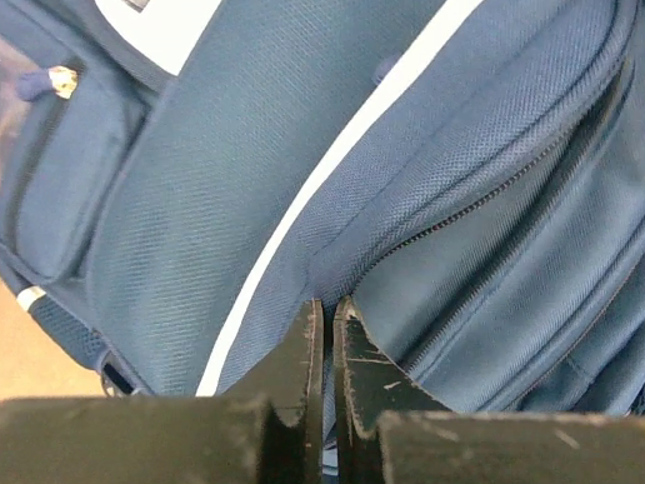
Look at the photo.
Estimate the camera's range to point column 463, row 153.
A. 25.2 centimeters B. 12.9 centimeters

B. 12.9 centimeters

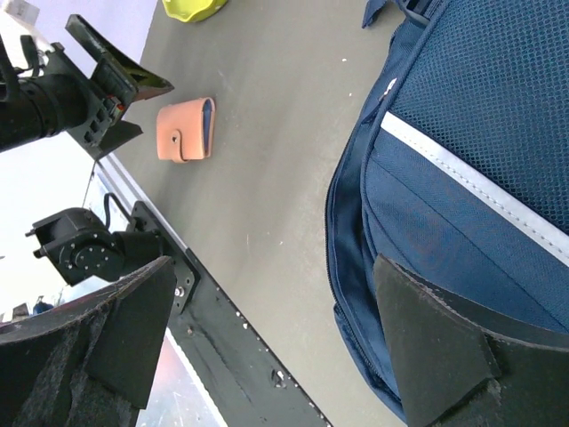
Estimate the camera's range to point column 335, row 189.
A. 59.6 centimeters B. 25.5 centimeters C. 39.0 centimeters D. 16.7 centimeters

B. 25.5 centimeters

